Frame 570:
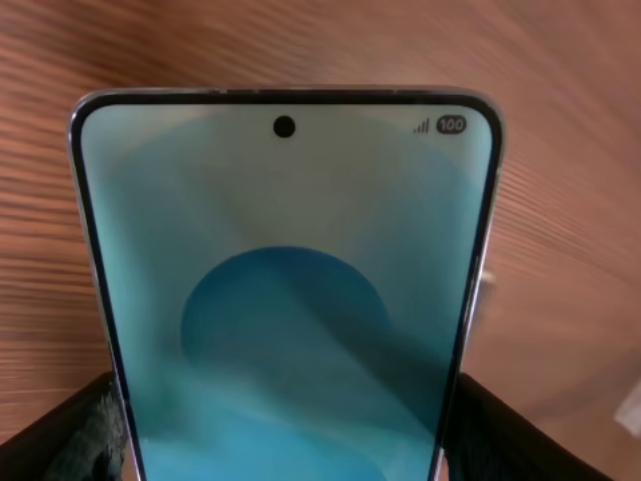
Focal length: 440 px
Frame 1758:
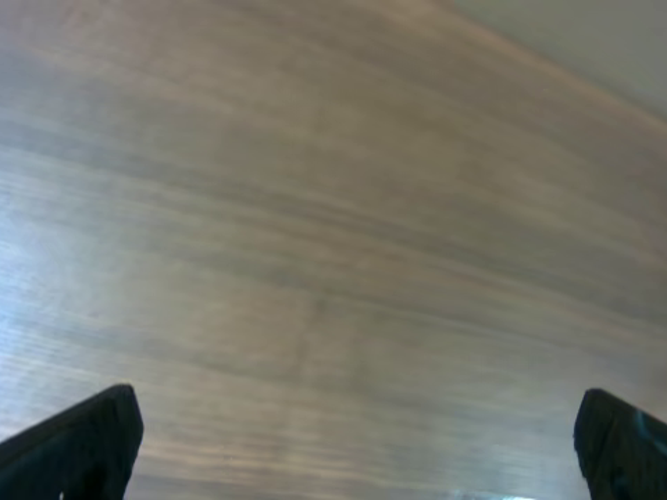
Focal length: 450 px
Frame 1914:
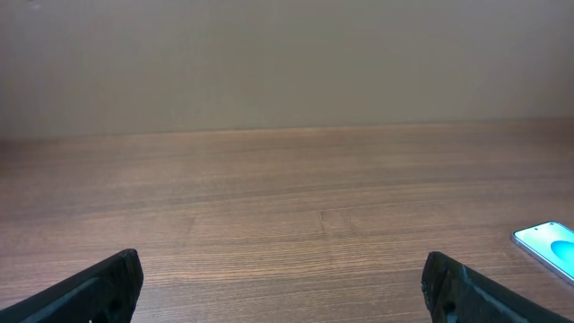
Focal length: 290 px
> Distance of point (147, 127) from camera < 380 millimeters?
no
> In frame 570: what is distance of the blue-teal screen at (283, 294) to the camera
Along the camera's viewing axis, the blue-teal screen at (283, 294) is 78 millimeters out.
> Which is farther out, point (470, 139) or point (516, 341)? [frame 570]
From the camera's viewpoint, the farther of point (470, 139) and point (516, 341) is point (516, 341).
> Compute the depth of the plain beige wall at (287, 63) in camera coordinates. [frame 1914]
The distance between the lens and the plain beige wall at (287, 63) is 564 millimeters.
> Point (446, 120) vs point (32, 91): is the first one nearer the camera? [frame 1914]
no
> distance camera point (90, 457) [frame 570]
The camera is separated from point (90, 457) by 71 millimeters.
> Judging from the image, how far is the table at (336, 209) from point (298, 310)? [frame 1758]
A string stretched from the table at (336, 209) to point (298, 310) would measure 71 millimeters.
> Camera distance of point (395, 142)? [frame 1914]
The distance between the lens and point (395, 142) is 565 millimeters.
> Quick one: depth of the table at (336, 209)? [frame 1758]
From the lens, the table at (336, 209) is about 289 millimeters away.
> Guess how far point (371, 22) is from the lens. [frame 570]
The scene depth at point (371, 22) is 110 millimeters.
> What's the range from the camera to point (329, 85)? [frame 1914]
The z-distance from the camera to point (329, 85) is 593 millimeters.
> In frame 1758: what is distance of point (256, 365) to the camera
The distance between the camera and point (256, 365) comes out to 242 millimeters.
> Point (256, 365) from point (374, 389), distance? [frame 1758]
The distance from point (256, 365) to point (374, 389) is 69 millimeters.
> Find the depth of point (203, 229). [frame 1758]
Relative to the camera, point (203, 229) sits at a depth of 258 millimeters.
